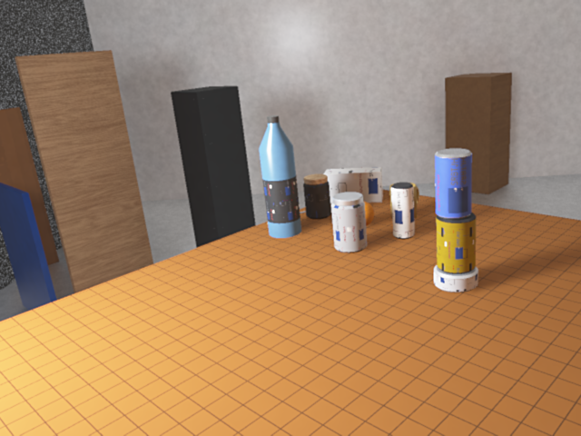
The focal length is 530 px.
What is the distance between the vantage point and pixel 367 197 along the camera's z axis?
5.273ft

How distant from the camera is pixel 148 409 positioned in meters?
0.769

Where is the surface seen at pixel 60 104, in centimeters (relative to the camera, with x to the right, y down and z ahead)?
(-110.9, -55.1, 263.6)

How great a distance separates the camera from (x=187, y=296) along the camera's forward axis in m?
1.112

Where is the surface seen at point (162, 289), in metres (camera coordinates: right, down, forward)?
(-0.276, 0.154, 1.160)

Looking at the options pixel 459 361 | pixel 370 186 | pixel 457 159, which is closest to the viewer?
pixel 459 361

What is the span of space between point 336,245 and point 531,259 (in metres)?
0.436

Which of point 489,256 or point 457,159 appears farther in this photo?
point 489,256

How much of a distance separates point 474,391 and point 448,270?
314 mm

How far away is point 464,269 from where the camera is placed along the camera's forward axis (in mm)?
985

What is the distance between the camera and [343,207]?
3.958ft

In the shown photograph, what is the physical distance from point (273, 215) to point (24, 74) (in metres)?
1.757

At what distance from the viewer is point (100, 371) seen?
2.877ft

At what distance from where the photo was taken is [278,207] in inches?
53.68

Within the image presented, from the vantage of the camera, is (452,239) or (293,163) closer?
(452,239)

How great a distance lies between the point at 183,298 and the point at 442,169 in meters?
0.579

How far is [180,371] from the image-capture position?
0.852 m
